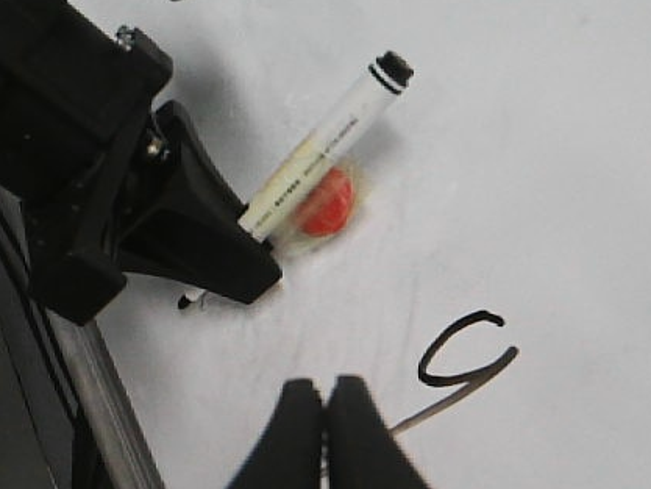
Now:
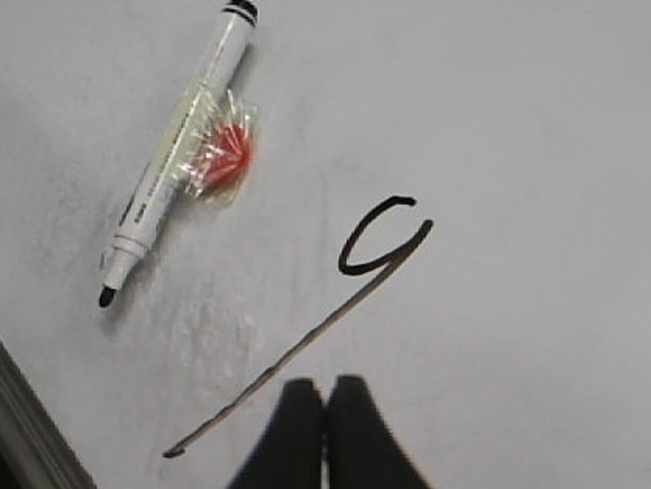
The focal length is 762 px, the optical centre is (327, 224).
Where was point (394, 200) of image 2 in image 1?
[483, 315]
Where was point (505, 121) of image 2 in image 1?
[614, 254]
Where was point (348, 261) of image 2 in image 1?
[428, 369]
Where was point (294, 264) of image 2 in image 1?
[375, 357]
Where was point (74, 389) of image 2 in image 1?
[167, 426]
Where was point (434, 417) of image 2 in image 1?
out of view
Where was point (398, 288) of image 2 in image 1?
[473, 412]
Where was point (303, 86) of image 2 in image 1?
[411, 157]
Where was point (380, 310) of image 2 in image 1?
[450, 431]
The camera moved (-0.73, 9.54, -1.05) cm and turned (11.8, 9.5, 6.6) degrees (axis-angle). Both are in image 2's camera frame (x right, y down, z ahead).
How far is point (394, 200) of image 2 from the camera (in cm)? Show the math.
Match in image 1: (483, 315)
Lens distortion: small
With the camera's turn undone = (483, 315) rotated by (-11.8, -9.5, -6.6) degrees = (377, 465)
Disparity in y = 465 - 200 = 265 px
Pixels from centre = 465 - 224 = 241 px
Depth = (focal length × move down - pixels from centre × move ahead) / disparity = (762 × 9.54 - 241 × (-1.05)) / 265 = (7269.48 - (-253.05)) / 265 = 7522.53 / 265 = 28.4 cm
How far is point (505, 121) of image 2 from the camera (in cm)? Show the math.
Match in image 1: (614, 254)
Lens distortion: small
With the camera's turn undone = (614, 254) rotated by (-11.8, -9.5, -6.6) degrees = (493, 384)
Disparity in y = 384 - 121 = 263 px
Pixels from centre = 384 - 224 = 160 px
Depth = (focal length × move down - pixels from centre × move ahead) / disparity = (762 × 9.54 - 160 × (-1.05)) / 263 = (7269.48 - (-168)) / 263 = 7437.48 / 263 = 28.3 cm
